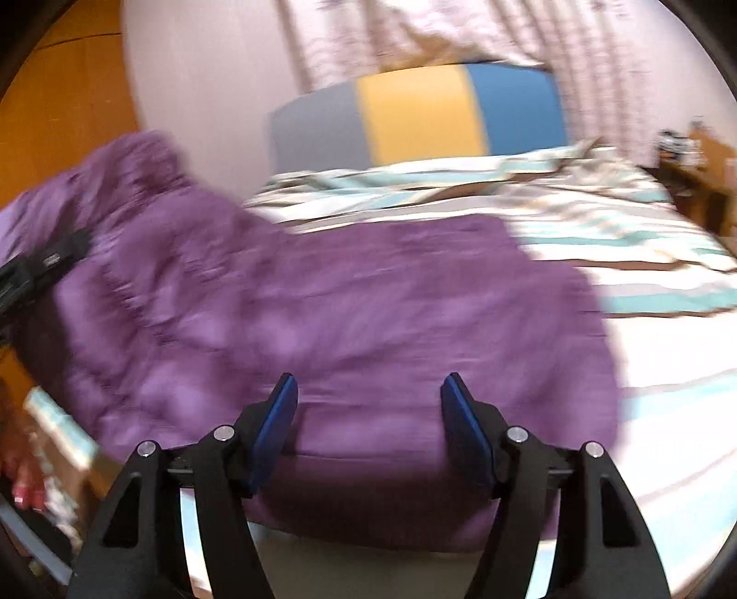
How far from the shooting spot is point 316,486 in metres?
0.09

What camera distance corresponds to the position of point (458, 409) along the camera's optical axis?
0.09m

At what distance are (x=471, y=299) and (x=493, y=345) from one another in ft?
0.10

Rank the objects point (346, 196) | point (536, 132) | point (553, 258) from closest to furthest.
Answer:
point (553, 258) → point (346, 196) → point (536, 132)

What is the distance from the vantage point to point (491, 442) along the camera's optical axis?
0.07 metres

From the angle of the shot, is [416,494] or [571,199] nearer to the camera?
[416,494]

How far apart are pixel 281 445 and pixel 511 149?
1.06 meters

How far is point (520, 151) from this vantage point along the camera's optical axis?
30.71 inches

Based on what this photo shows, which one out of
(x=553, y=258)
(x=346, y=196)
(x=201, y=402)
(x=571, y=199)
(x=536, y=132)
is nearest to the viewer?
(x=201, y=402)

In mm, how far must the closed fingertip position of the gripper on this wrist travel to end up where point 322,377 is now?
23

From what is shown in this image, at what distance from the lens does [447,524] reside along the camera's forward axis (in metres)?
0.08

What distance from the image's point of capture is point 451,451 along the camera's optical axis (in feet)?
0.30

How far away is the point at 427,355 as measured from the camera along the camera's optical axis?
0.425 feet

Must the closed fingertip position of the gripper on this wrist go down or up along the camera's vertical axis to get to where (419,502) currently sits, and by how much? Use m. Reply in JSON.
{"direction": "down", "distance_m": 0.032}

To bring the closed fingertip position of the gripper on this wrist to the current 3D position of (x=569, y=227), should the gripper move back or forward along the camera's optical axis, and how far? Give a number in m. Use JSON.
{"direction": "forward", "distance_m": 0.155}

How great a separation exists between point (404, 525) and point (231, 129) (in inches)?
62.37

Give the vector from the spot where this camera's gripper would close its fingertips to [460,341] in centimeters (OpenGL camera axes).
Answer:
(4.4, 2.1, -0.3)

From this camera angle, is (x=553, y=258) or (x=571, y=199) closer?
(x=553, y=258)

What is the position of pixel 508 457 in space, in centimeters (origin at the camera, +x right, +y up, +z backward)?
(3.9, -4.1, -6.4)

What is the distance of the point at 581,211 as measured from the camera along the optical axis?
281 millimetres

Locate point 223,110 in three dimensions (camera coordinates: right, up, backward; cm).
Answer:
(-72.7, 100.3, -103.6)

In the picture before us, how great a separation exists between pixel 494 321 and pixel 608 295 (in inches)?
6.32

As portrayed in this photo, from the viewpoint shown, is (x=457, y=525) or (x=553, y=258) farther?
(x=553, y=258)

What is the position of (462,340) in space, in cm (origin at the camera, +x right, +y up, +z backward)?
(4.6, -1.5, -13.3)

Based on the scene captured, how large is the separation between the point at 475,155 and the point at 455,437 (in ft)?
3.21

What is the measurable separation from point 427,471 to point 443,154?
0.96 metres

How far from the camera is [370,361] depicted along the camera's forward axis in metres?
0.13
